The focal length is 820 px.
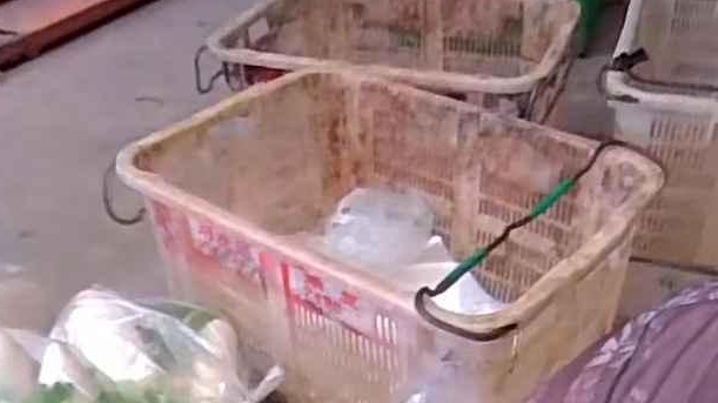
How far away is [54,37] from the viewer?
101.19 inches

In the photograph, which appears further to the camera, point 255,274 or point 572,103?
point 572,103

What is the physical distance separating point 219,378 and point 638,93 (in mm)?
769

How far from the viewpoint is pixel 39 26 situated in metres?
2.591

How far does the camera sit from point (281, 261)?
995 mm

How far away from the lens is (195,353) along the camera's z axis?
1002 mm

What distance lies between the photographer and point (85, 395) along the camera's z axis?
0.843 meters

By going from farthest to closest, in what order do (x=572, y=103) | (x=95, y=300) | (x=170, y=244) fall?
(x=572, y=103) → (x=170, y=244) → (x=95, y=300)

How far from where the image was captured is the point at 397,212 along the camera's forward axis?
134.6 cm

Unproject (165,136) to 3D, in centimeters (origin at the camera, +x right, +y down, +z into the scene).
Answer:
(-28.4, -9.4, 123.0)

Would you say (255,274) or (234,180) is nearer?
(255,274)

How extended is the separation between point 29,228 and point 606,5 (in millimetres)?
1569

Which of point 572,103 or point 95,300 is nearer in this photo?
point 95,300

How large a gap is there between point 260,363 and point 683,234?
2.494 feet

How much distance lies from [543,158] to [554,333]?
285 mm

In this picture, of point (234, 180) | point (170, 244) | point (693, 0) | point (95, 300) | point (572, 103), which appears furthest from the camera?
point (572, 103)

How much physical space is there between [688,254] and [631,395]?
4.137 feet

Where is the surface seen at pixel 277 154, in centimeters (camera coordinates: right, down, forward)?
(-14.2, -8.2, 146.0)

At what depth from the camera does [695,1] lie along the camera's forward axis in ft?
5.449

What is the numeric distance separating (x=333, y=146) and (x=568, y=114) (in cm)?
65.1

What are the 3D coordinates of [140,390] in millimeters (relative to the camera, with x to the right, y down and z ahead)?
(-252, 219, 950)

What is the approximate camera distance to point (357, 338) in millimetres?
996

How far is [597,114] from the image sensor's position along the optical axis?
6.034ft
